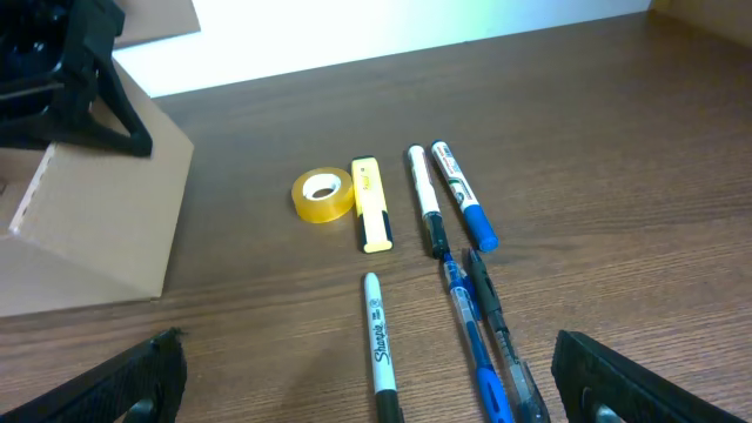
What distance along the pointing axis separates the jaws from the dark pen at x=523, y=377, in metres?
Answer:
0.086 metres
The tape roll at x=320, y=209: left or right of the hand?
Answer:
left
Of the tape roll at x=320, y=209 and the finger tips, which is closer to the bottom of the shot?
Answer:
the finger tips
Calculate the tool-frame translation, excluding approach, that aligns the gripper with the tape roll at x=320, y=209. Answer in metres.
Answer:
left by 0.046 metres, down by 0.064 metres
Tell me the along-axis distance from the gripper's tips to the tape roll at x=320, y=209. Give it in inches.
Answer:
8.9 inches
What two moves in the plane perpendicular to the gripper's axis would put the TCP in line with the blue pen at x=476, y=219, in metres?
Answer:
right by 0.079 metres, down by 0.058 metres
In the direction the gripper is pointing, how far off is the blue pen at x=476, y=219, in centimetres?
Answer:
19.5 centimetres
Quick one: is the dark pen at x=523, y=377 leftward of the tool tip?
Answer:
no
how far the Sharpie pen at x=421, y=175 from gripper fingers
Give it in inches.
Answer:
10.2 inches
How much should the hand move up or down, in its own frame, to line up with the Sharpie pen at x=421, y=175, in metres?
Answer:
down by 0.043 metres
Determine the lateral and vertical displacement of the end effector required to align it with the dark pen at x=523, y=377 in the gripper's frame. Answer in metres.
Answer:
right by 0.086 metres, down by 0.106 metres
